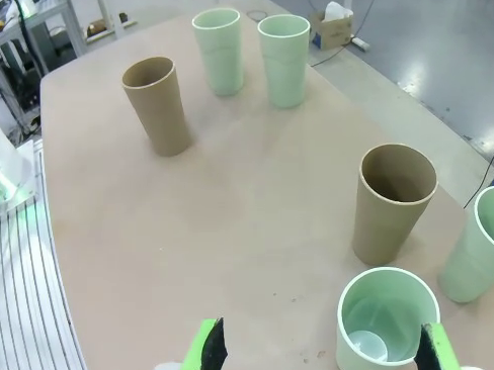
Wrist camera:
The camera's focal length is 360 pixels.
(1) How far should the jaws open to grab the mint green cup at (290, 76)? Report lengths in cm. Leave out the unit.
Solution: 7.2
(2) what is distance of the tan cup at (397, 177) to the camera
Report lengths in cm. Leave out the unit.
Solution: 43.1
